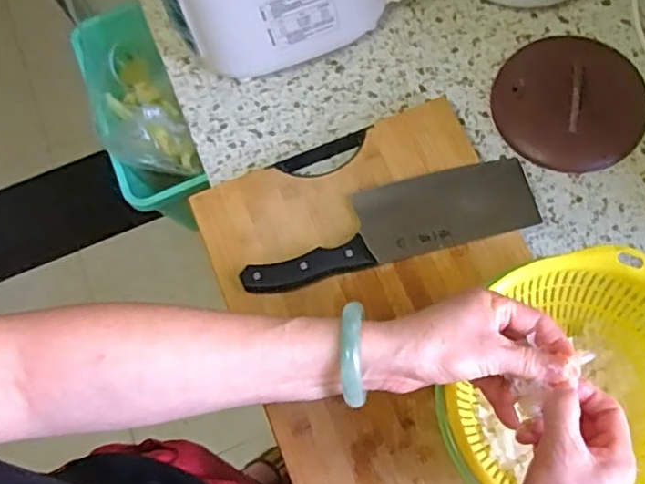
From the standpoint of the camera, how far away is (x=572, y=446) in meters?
0.340

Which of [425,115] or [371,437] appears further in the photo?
[425,115]

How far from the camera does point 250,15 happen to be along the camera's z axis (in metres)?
0.639

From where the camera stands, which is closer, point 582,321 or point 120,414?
point 120,414

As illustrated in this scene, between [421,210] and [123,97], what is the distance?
0.492m

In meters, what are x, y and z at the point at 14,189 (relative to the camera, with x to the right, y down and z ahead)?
(-0.749, -0.124, 1.648)

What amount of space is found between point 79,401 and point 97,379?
0.63 inches

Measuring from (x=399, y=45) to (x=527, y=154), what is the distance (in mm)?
200

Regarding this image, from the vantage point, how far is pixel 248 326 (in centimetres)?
37.5

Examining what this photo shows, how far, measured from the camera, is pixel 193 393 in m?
0.370

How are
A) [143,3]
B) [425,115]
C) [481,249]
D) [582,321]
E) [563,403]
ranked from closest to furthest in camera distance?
1. [563,403]
2. [582,321]
3. [481,249]
4. [425,115]
5. [143,3]

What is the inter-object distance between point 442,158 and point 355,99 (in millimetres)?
132

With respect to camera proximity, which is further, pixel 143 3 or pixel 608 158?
pixel 143 3

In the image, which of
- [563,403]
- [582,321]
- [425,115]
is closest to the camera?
[563,403]

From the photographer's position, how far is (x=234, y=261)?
62.5 cm

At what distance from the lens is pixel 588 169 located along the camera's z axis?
619 millimetres

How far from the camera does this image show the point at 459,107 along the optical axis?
0.680 metres

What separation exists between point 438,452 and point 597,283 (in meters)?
0.203

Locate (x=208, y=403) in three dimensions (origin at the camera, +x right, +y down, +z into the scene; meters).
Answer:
(-0.068, 0.098, 0.377)

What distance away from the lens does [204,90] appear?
2.409ft

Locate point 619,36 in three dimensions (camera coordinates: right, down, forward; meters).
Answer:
(0.343, -0.238, 0.681)

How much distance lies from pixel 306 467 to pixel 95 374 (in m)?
0.246

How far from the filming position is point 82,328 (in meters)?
0.361
